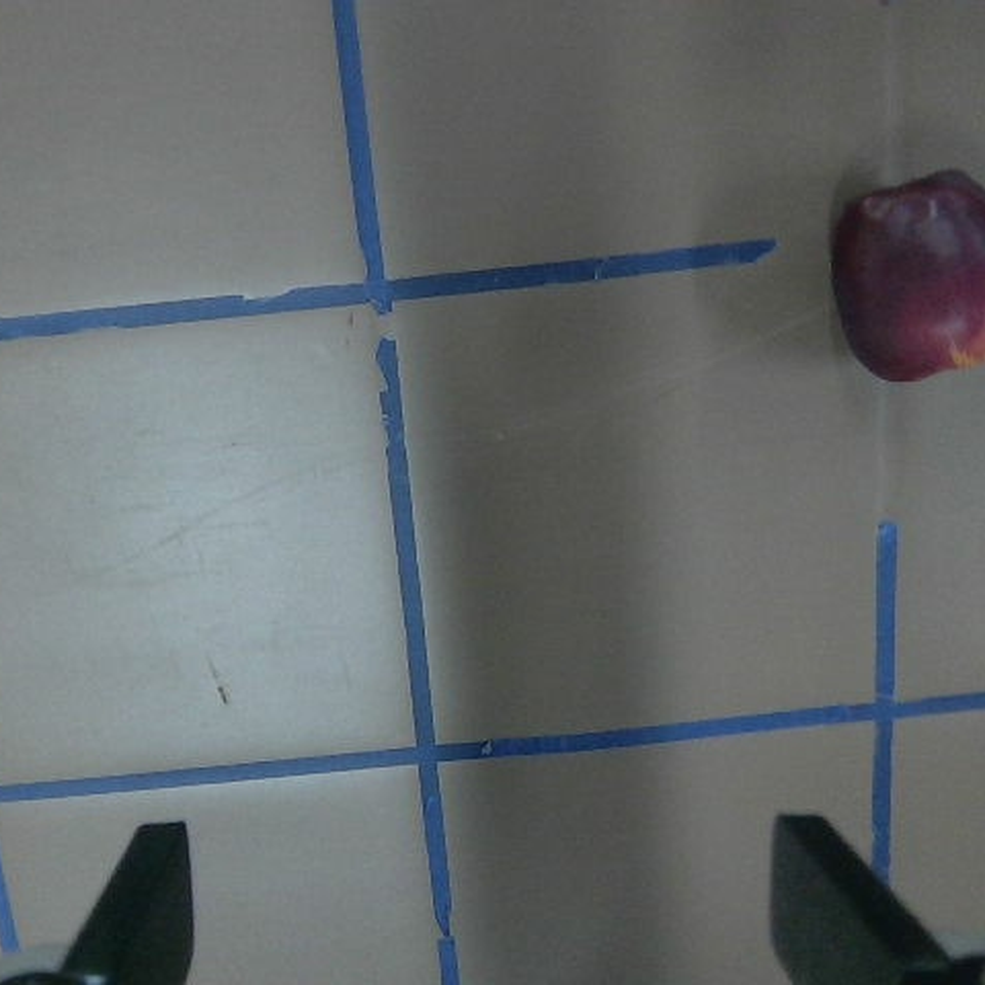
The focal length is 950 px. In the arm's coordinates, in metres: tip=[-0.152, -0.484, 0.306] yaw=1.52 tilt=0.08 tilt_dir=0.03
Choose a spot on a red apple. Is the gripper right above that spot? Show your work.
Red apple: pixel (932, 261)
Spot straight below the gripper: (426, 491)
Offset right in the image: about 0.205 m
Offset up in the image: about 0.103 m
Image right, in the arm's axes = (cos(yaw), sin(yaw)) = (cos(1.52), sin(1.52)) = (0.051, 0.999)
Image up, in the arm's axes = (-sin(yaw), cos(yaw)) = (-0.999, 0.051)
Move = offset right * image right + offset up * image up = 0.205 * (0.051, 0.999) + 0.103 * (-0.999, 0.051) = (-0.092, 0.210) m
New position = tip + move = (-0.152, -0.484) + (-0.092, 0.210) = (-0.244, -0.274) m
Length of the move = sqrt((-0.092)^2 + 0.210^2) = 0.229 m
Lined up (within 0.02 m)? 0.229 >= 0.02, so no
